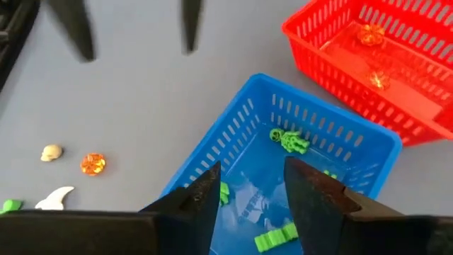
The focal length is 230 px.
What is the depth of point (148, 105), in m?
0.267
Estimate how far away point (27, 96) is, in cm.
32.2
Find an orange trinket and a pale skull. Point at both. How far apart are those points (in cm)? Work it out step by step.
Orange trinket: pixel (93, 163), depth ≈ 24.1 cm
Pale skull: pixel (52, 151), depth ≈ 25.6 cm
Gap in the image plane ≈ 5.7 cm
Depth gap = 25.6 − 24.1 = 1.5 cm
Straight-line distance = √(gap in the image plane² + depth gap²) = √(5.7² + 1.5²) = 5.9 cm
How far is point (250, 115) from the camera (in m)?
0.200
